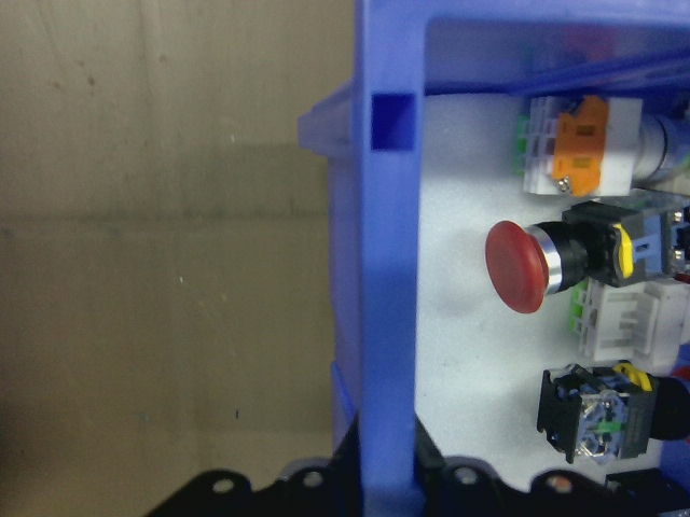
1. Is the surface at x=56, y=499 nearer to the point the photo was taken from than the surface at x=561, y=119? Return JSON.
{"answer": false}
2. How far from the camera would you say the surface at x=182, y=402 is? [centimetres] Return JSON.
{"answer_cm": 32.4}
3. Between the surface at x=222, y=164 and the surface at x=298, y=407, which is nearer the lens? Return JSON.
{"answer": "surface at x=222, y=164"}
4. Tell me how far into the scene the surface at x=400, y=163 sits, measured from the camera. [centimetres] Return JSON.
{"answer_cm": 8.8}
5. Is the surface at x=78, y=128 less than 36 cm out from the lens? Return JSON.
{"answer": true}
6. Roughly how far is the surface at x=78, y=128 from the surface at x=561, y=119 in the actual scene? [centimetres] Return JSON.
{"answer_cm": 24.5}
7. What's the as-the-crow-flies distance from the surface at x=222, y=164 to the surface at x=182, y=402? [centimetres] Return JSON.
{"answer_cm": 15.7}
